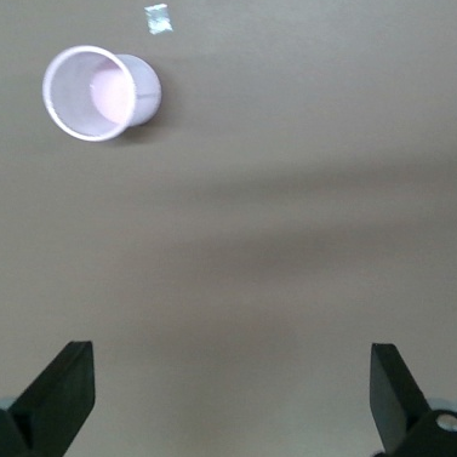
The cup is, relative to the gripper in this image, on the left.
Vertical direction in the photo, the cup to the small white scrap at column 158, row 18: up.
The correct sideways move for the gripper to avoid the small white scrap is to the right.
